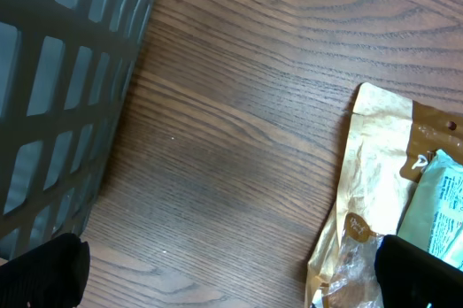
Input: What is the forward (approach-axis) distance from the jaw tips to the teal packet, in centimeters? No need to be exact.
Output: 8 centimeters.
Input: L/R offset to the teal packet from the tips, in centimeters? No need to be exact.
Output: 16 centimeters right.
